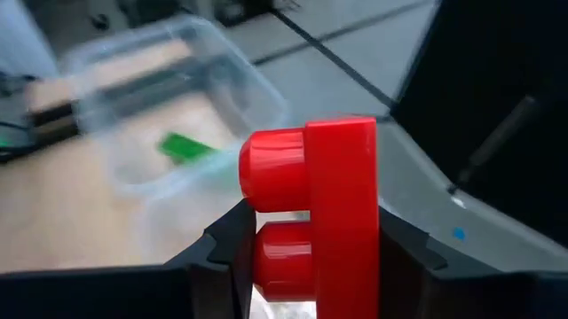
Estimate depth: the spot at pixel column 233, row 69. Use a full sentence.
In this image, the depth of the spot at pixel column 233, row 69 is roughly 41.6 centimeters.
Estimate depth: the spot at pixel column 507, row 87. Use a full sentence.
In this image, the depth of the spot at pixel column 507, row 87 is roughly 102.1 centimeters.
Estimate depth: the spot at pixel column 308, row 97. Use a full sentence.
In this image, the depth of the spot at pixel column 308, row 97 is roughly 182.0 centimeters.
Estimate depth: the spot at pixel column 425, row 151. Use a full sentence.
In this image, the depth of the spot at pixel column 425, row 151 is roughly 153.2 centimeters.
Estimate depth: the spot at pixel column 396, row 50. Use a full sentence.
In this image, the depth of the spot at pixel column 396, row 50 is roughly 214.7 centimeters.
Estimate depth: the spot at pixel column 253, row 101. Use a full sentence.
In this image, the depth of the spot at pixel column 253, row 101 is roughly 39.8 centimeters.
